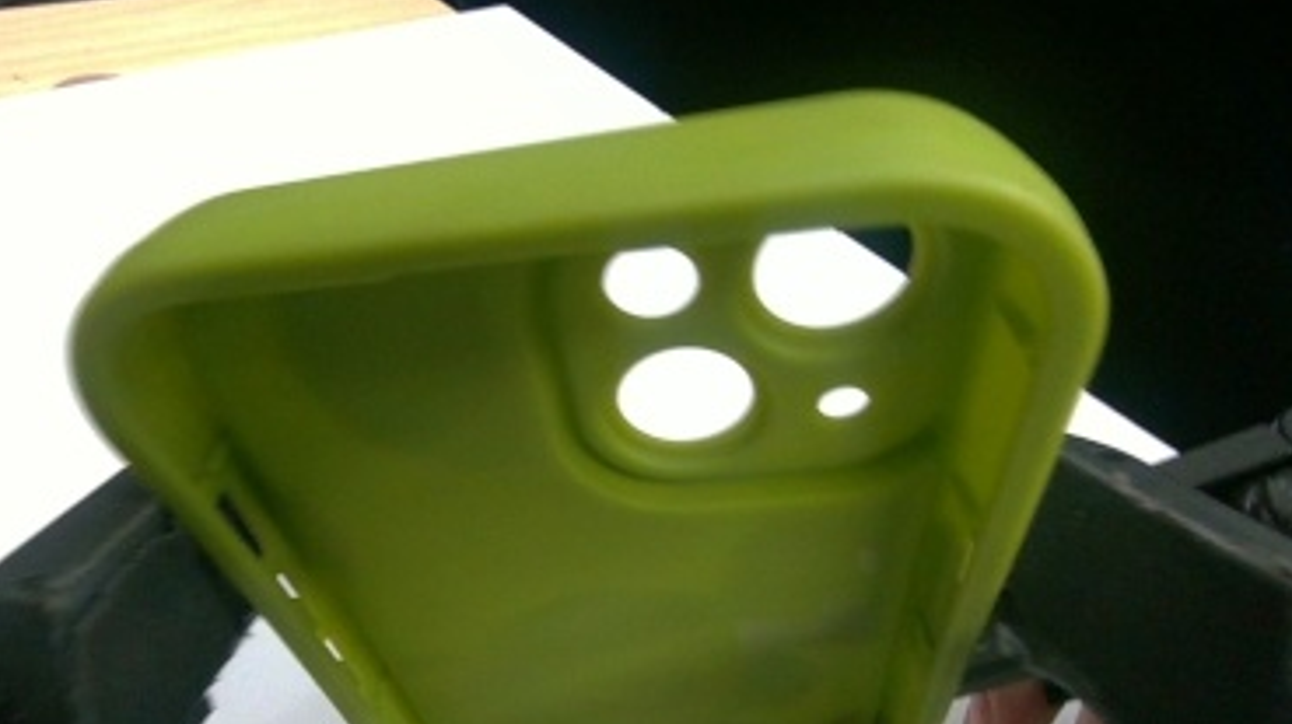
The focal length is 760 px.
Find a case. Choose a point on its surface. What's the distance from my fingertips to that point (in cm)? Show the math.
Where the fingertips would meet: at (621, 453), depth ≈ 11.4 cm
Case: at (603, 561), depth ≈ 8.3 cm
Forward = object depth − fingertip depth = 8.3 − 11.4 = -3.1 cm
Right of the fingertips ≈ -0.4 cm
Down from the fingertips ≈ 1.0 cm
Straight-line distance = √(forward² + right² + down²) = √((-3.1)² + (-0.4)² + 1.0²) = 3.3 cm
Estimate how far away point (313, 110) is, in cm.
32.9
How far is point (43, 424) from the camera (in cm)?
20.3
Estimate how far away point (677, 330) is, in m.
0.066
